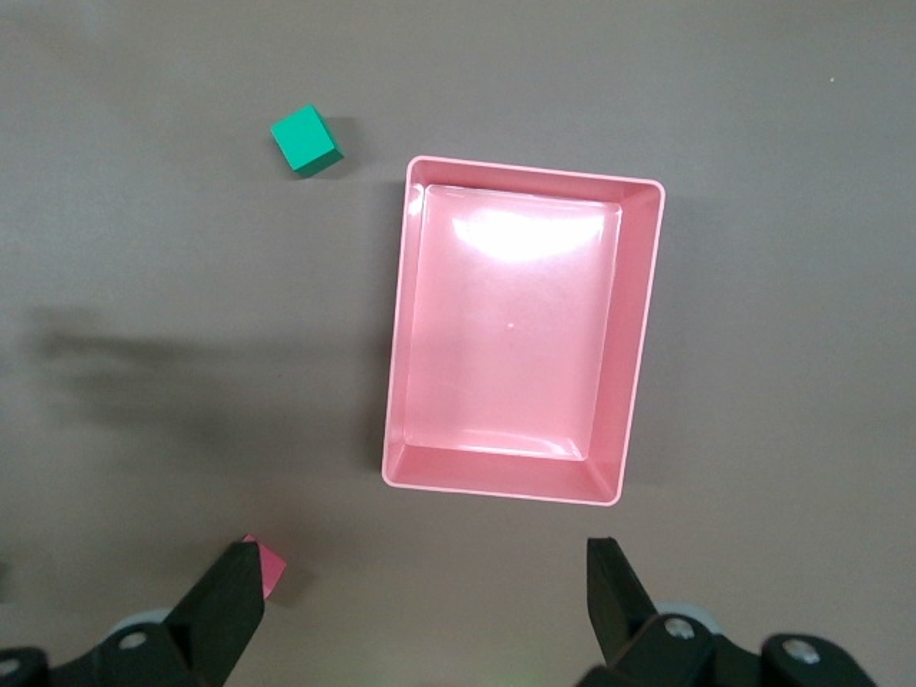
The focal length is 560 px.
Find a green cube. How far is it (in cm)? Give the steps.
Pixel: (308, 142)
Edges: (284, 155), (330, 129)
Apparent span = sqrt((330 - 284)^2 + (155 - 129)^2) = 53 px
True span: about 5.4 cm
Depth = focal length * true span / apparent span = 560 * 5.4 / 53 = 57.1 cm
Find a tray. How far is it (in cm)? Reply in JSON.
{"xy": [402, 338], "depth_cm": 57.6}
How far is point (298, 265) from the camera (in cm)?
62.6
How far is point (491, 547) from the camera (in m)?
0.681
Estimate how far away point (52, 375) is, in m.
0.645
